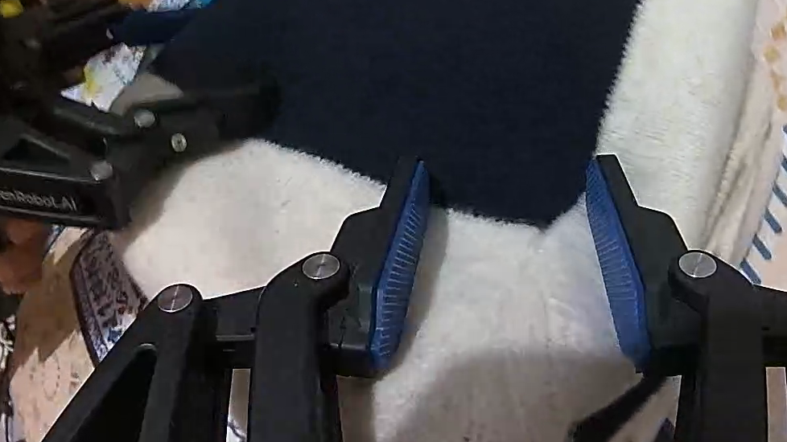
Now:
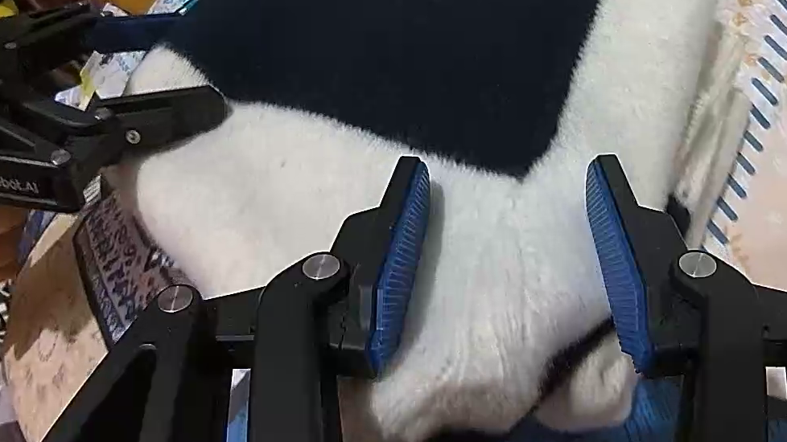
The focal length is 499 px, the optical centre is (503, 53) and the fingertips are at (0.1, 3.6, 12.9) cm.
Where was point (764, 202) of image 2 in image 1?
out of view
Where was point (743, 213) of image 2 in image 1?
[766, 275]
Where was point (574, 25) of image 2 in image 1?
[601, 65]
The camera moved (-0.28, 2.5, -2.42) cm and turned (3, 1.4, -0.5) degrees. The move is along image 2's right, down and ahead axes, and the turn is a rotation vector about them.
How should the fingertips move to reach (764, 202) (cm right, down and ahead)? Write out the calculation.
Same point in image 1: out of view, so can't triangulate
Estimated depth: about 16.3 cm
Right of the camera: about 9.8 cm
Down from the camera: about 5.6 cm
From the fingertips = (right, down, depth) - fingertips = (9.8, 5.6, 16.3) - (0.1, 3.6, 12.9) = (9.7, 2.0, 3.4) cm
Would the fingertips close on that exact spot? no
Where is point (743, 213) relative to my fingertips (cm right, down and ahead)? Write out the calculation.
Same point in image 1: (766, 275)
Lens distortion: too large to triangulate
Estimated depth: about 16.3 cm
Right of the camera: about 8.9 cm
Down from the camera: about 5.9 cm
From the fingertips = (right, down, depth) - fingertips = (8.9, 5.9, 16.3) - (0.1, 3.6, 12.9) = (8.8, 2.3, 3.4) cm
Would the fingertips close on that exact spot? no
